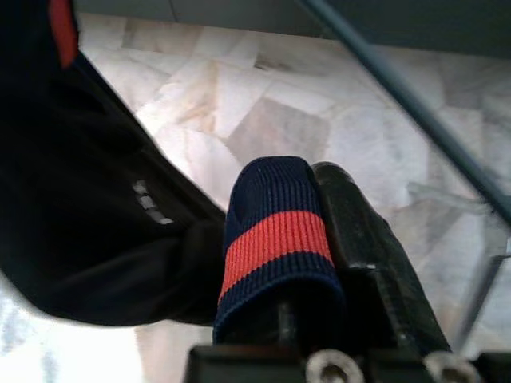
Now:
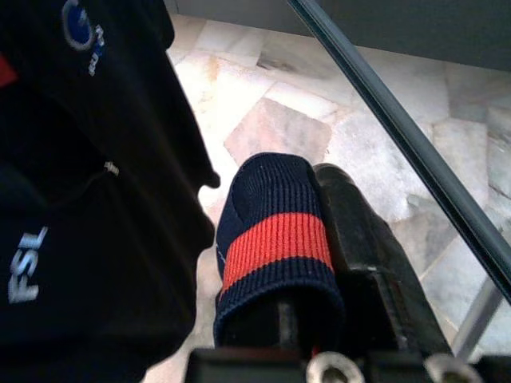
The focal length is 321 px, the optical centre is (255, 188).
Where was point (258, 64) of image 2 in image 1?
[255, 65]
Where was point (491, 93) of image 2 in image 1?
[484, 81]
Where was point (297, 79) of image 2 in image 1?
[294, 78]
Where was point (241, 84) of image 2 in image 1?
[240, 85]
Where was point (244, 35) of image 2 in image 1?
[241, 38]
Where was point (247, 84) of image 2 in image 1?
[246, 86]
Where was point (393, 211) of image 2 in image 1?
[393, 200]
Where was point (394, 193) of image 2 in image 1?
[394, 182]
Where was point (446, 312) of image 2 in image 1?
[449, 293]
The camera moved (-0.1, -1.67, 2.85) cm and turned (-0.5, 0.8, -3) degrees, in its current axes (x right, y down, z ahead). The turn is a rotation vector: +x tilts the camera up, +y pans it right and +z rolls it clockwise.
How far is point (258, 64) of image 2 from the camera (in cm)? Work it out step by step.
Same point in image 1: (255, 65)
Lens distortion: small
Without the rotation = (255, 65) rotated by (0.5, -0.8, 3) degrees = (257, 62)
Disparity in y = 62 - 64 = -2 px, too small to triangulate
Estimated depth ≈ 99.8 cm
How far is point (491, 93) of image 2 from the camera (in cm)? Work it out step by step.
Same point in image 1: (484, 81)
Lens distortion: small
Without the rotation = (484, 81) rotated by (0.5, -0.8, 3) degrees = (483, 91)
Disparity in x = 483 - 491 = -8 px, too small to triangulate
Estimated depth ≈ 89.8 cm
